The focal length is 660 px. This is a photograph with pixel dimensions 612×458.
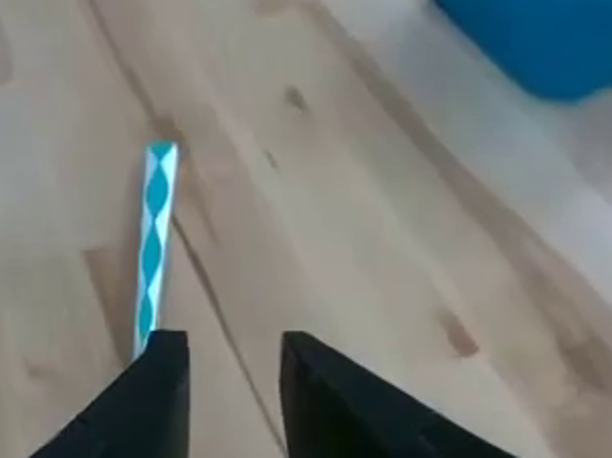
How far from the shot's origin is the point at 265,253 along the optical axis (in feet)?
0.949

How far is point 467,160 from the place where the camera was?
0.323 meters

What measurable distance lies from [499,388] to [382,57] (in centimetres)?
18.5

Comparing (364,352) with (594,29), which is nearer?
(364,352)

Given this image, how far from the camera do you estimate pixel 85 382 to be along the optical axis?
0.250 metres

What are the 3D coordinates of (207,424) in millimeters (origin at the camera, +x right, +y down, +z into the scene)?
(-37, 74, 244)

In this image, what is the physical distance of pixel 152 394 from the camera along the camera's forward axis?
78 mm

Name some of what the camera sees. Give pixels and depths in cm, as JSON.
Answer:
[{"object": "handle", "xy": [156, 226], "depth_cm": 29.3}]

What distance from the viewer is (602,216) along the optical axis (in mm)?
307

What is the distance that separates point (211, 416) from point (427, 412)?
0.181 m

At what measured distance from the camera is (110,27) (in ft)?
1.234

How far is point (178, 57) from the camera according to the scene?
361mm

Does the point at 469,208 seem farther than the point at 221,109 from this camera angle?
No

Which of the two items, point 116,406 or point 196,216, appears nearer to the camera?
point 116,406

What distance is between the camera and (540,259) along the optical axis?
0.292 metres

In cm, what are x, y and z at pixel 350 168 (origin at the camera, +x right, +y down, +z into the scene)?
(1.9, -2.8, 31.8)

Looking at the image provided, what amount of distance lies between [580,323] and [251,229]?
0.136 metres

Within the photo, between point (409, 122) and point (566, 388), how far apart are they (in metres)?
0.142
